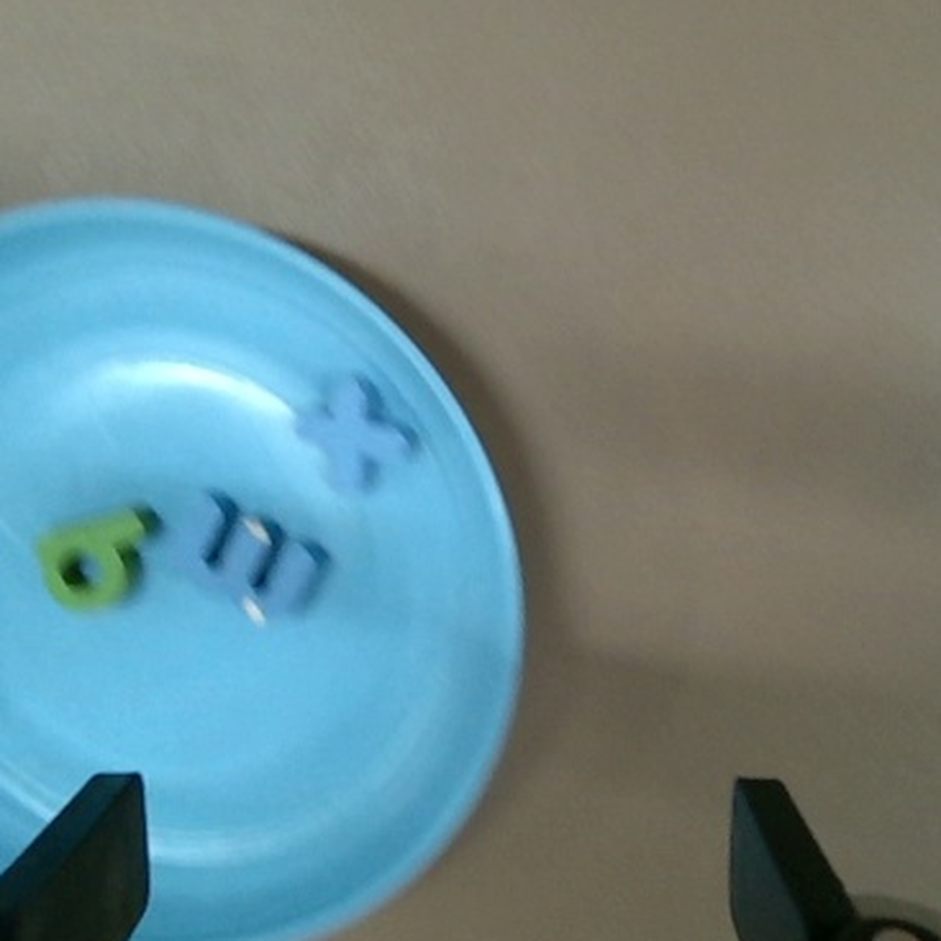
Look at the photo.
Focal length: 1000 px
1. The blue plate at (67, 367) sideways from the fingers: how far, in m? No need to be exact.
Left: 0.10 m
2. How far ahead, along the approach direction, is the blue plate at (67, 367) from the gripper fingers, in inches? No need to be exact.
4 in
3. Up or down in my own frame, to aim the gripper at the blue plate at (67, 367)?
Up
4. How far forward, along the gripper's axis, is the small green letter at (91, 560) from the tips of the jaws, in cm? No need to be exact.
11 cm
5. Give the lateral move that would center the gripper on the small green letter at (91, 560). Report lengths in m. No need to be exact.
Left: 0.10 m
